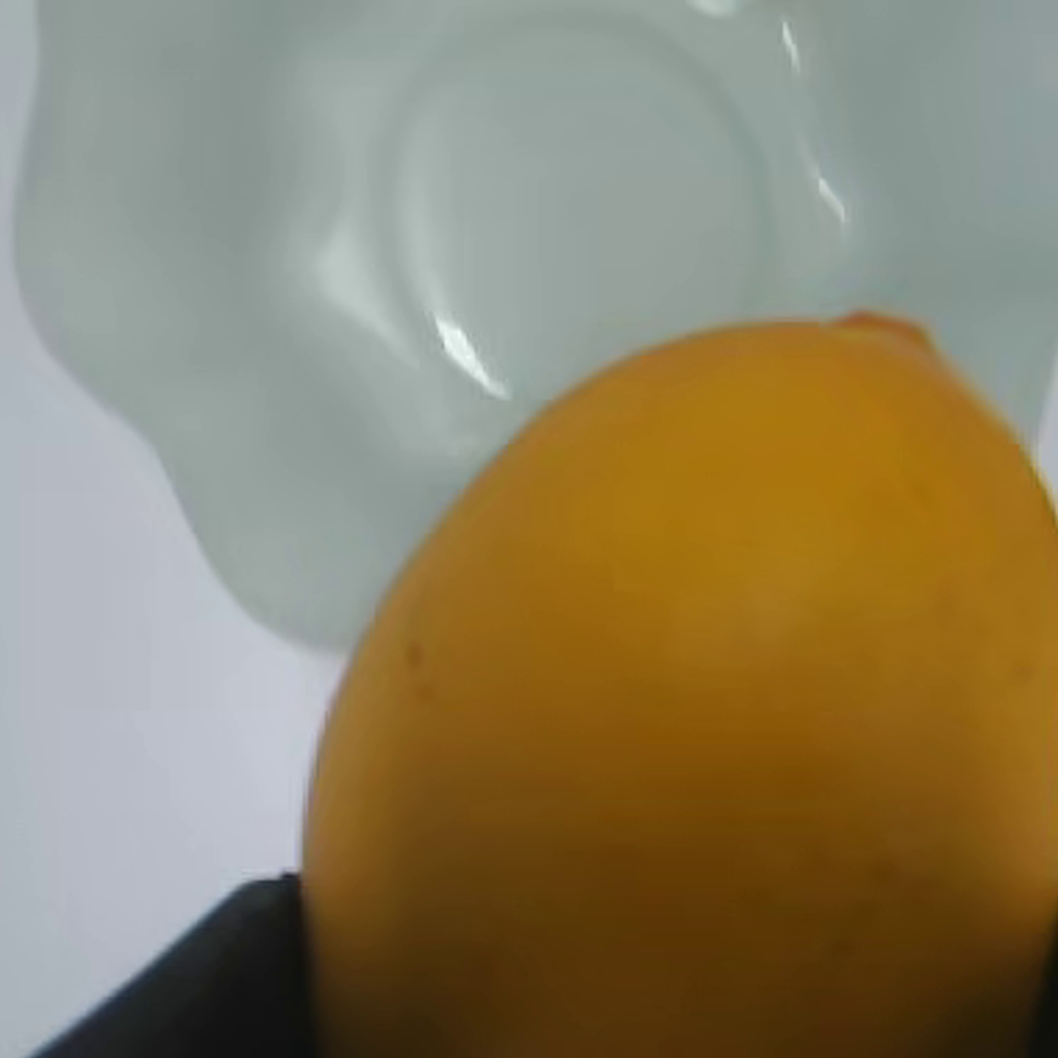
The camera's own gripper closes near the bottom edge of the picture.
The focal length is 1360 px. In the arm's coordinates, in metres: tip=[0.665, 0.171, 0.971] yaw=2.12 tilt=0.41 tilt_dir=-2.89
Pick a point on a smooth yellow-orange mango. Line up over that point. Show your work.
Smooth yellow-orange mango: pixel (692, 803)
Where the gripper would land: (673, 1021)
Gap right in the image ≈ -0.003 m
Gap up in the image ≈ 0.022 m
Image right, in the arm's axes = (cos(yaw), sin(yaw)) = (cos(2.12), sin(2.12)) = (-0.522, 0.853)
Image up, in the arm's axes = (-sin(yaw), cos(yaw)) = (-0.853, -0.522)
Move = gap right × image right + gap up × image up = -0.003 × (-0.522, 0.853) + 0.022 × (-0.853, -0.522) = (-0.017, -0.014) m
Target = tip + move = (0.665, 0.171) + (-0.017, -0.014) = (0.648, 0.157) m
Distance to move = √((-0.017)² + (-0.014)²) = 0.022 m
Lined up already (within 0.02 m)? 0.022 ≥ 0.02, so no
